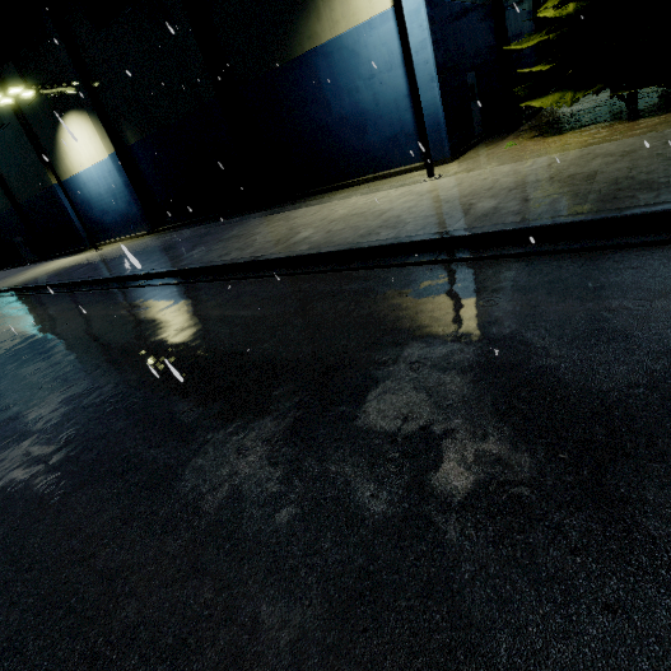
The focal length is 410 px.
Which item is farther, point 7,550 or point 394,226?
point 394,226

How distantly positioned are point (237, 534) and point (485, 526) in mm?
1639

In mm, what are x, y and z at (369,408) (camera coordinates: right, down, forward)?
(305, 644, 3657)

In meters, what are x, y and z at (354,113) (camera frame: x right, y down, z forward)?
(0.75, -8.74, 15.85)

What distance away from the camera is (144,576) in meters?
2.78

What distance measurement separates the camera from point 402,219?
837 centimetres

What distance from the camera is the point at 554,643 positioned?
1831 millimetres

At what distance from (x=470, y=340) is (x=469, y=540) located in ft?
7.20

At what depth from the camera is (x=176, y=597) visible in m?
2.56

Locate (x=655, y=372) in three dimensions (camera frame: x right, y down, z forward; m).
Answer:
(2.34, 0.27, 3.04)

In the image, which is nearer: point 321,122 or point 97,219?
point 321,122

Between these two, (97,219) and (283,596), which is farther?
(97,219)

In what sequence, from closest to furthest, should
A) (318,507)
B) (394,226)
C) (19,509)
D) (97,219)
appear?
(318,507) → (19,509) → (394,226) → (97,219)

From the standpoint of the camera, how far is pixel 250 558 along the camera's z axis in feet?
8.72

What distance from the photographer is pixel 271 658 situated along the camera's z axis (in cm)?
210

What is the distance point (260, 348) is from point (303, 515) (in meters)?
2.98

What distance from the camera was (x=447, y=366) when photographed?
152 inches

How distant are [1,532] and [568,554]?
4.49 meters

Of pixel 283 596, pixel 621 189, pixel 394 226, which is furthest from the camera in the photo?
pixel 394 226

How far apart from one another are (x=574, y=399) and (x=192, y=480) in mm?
3109

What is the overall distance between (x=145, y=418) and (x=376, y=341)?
2.82 m

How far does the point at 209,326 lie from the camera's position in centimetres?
692

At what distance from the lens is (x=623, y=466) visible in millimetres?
2462
